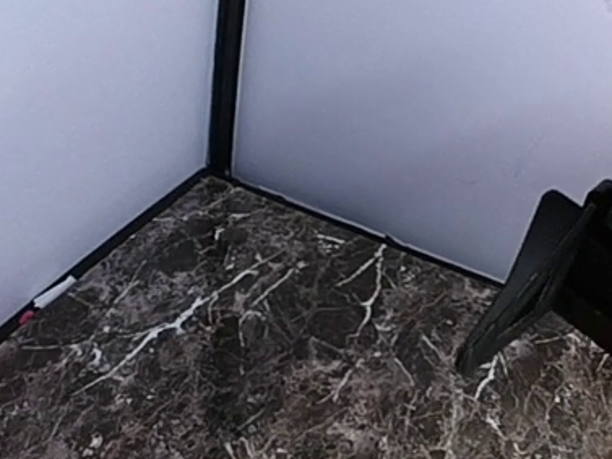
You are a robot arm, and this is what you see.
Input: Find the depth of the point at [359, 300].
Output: 0.683 m
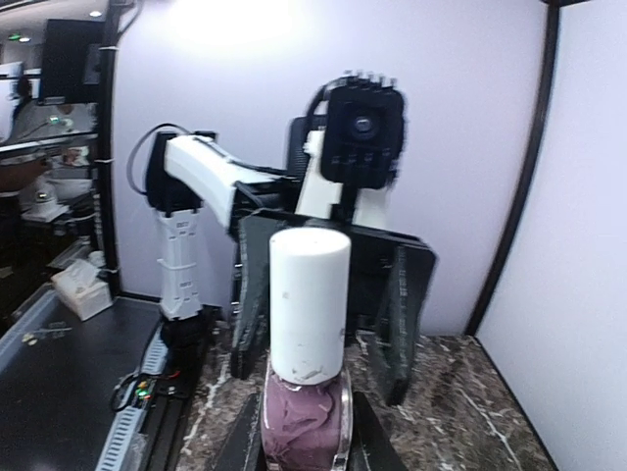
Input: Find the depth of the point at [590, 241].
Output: 0.516 m
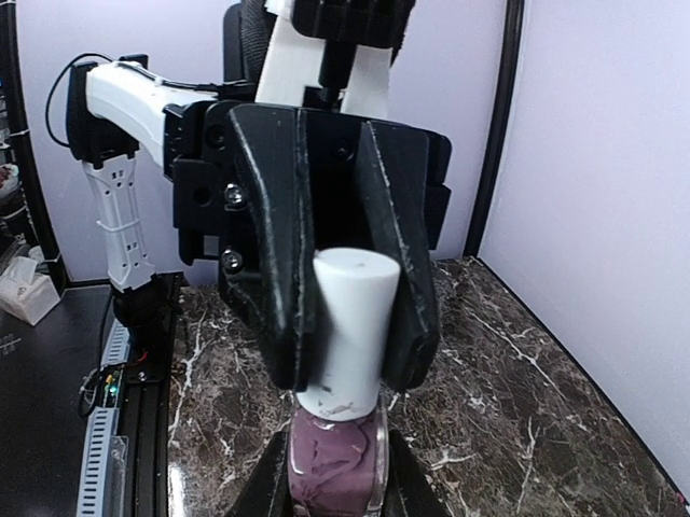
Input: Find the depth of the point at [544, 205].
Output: 0.684 m
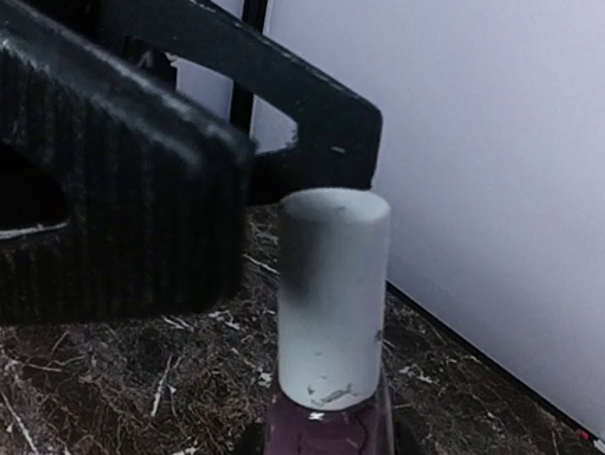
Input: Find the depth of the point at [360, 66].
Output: 0.659 m
